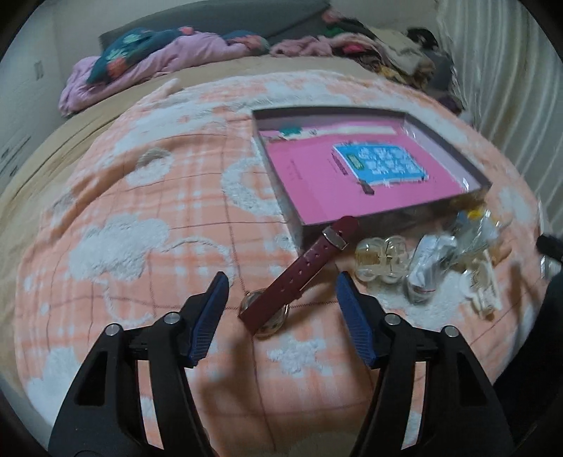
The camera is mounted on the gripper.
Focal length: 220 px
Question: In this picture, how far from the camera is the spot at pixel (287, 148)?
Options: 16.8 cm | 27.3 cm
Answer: 27.3 cm

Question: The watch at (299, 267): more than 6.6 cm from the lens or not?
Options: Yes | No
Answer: Yes

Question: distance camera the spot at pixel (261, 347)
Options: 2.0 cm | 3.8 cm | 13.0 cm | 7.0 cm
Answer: 13.0 cm

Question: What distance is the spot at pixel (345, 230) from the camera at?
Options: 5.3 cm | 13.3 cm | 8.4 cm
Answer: 13.3 cm

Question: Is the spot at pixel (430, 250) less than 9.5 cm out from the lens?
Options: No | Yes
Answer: No

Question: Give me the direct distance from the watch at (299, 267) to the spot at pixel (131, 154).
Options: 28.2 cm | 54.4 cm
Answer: 28.2 cm

